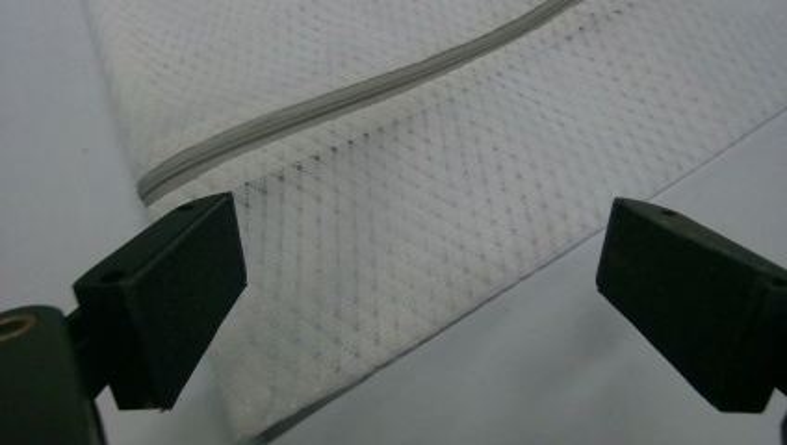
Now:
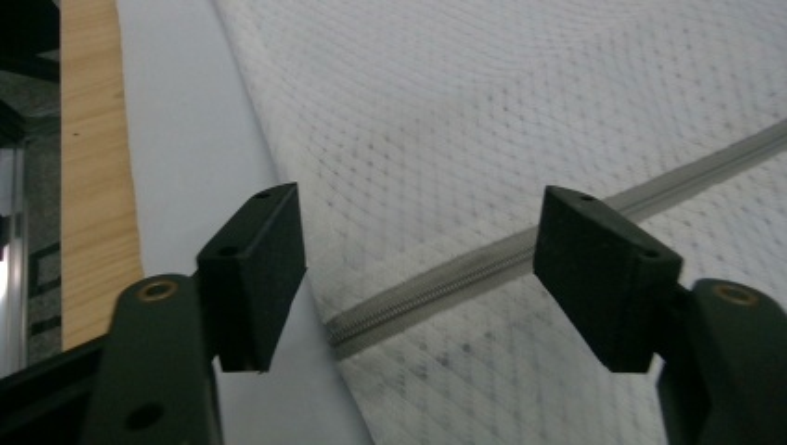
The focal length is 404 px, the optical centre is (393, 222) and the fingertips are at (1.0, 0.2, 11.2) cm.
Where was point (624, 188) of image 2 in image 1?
[403, 65]
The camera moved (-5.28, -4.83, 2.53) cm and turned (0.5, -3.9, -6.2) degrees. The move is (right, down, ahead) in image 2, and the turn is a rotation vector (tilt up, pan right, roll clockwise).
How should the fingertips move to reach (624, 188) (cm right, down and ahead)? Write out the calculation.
Same point in image 1: (403, 65)
Lens distortion: small
Corrected for the turn = (403, 65) rotated by (-0.5, 3.9, 6.2) degrees = (447, 72)
Shift in x = 447 - 624 = -177 px
Pixels from centre = 447 - 393 = 54 px
Depth = (focal length · move right - pixels from centre · move ahead) / shift = (404 · (-5.28) - 54 · 2.53) / (-177) = (-2133.12 - 136.62) / (-177) = -2269.74 / (-177) = 12.8 cm
Right of the camera = (x - centre x) · depth / focal length = (624 - 393) · 12.8 / 404 = 7.3 cm
Down from the camera = (y - centre y) · depth / focal length = (188 - 222) · 12.8 / 404 = -1.1 cm
Offset = (right, down, depth) - fingertips = (7.3, -1.1, 12.8) - (1.0, 0.2, 11.2) = (6.3, -1.3, 1.6) cm
Between the fingers? no
